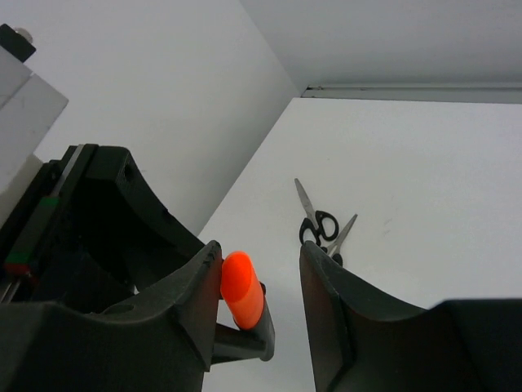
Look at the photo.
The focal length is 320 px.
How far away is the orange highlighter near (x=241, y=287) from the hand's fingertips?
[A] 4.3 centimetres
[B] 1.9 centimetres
B
